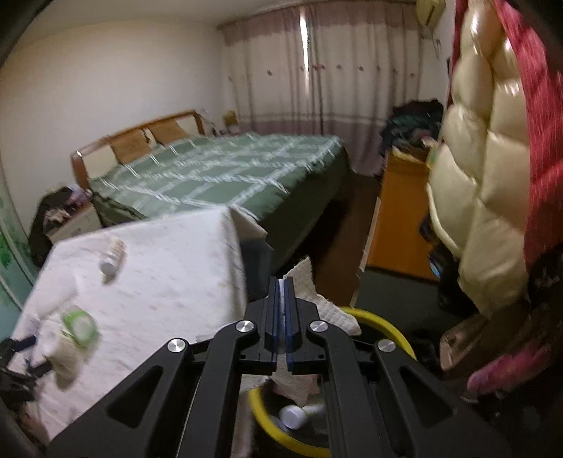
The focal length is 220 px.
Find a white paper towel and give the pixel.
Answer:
(317, 303)

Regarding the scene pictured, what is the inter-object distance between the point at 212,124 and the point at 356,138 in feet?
7.180

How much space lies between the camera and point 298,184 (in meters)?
1.136

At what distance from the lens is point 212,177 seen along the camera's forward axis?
1.286m

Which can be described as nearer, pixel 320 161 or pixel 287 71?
pixel 320 161

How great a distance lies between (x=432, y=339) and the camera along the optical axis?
1.760ft

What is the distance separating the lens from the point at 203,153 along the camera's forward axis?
1.916 metres

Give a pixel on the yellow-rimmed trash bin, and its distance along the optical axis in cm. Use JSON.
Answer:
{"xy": [387, 328], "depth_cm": 27.4}

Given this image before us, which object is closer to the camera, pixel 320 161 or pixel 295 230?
pixel 295 230

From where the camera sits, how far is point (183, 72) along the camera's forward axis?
2262mm

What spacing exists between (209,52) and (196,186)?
2.947 m

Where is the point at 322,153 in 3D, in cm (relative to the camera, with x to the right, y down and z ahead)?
(32.0, -56.8, 150.3)

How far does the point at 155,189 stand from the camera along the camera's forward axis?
1.257 m

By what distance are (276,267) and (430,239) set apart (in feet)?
2.406

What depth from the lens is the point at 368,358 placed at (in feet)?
0.217

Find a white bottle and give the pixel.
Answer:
(292, 416)

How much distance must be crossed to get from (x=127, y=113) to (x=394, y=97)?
128.19 inches

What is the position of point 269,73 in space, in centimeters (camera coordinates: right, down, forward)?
(-14.5, -227.1, 252.0)

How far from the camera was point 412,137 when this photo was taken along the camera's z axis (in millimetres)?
1490

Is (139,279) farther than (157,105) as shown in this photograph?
No
